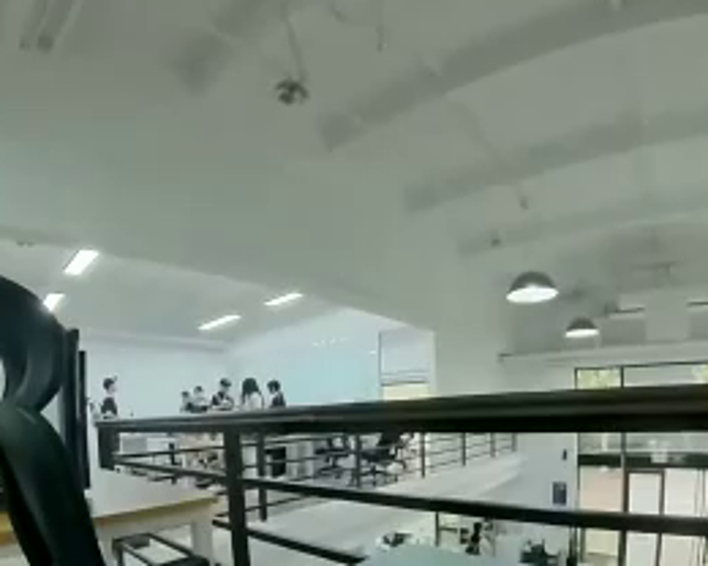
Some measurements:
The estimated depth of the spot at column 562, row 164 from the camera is 13.7 ft.
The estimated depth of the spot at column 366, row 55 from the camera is 10.9 ft.
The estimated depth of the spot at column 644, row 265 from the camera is 17.3 ft.
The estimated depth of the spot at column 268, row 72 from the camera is 10.6 ft.
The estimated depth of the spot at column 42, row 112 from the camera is 8.1 ft.
